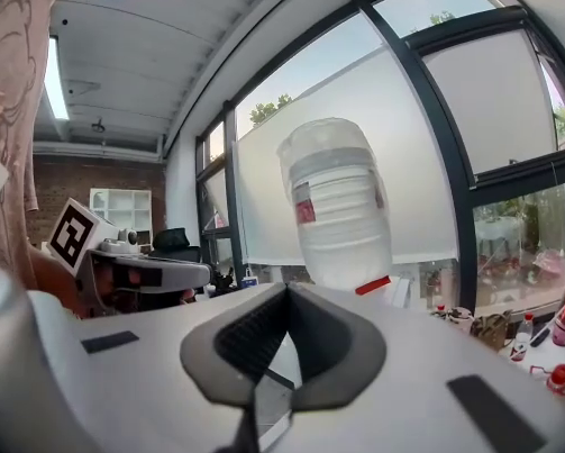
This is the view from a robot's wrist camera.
> How far is the bottle located at (340, 206) from where the picture was taken, in m?
0.362 m
> How far is the spot at pixel (367, 78) from where the picture was taken, in m?
0.690 m
> How far is the spot at pixel (388, 152) from where the picture was taken, in m?
0.719 m
> How far is the spot at pixel (321, 319) from where the picture was taken, in m?
0.080 m
> How far is the spot at pixel (395, 157) from where the picture was taken, in m?
0.698 m
> How far is the spot at pixel (308, 55) from where the picture was taken, in m?
0.923 m
